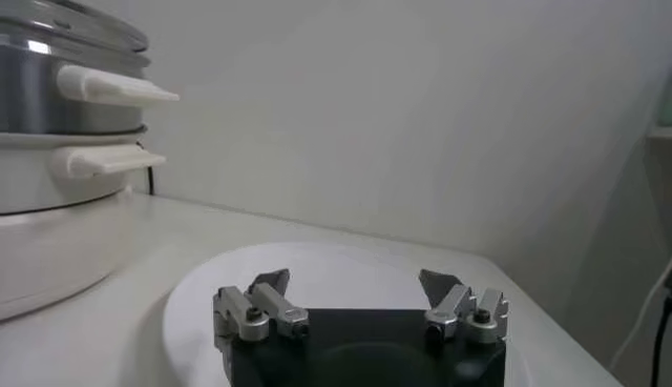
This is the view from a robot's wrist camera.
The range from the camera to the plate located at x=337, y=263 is 44.1 centimetres.
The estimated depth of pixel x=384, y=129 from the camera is 58.4 centimetres.
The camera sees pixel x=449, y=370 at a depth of 12.6 centimetres.
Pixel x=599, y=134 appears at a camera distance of 57.2 centimetres.
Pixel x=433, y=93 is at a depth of 56.5 centimetres.
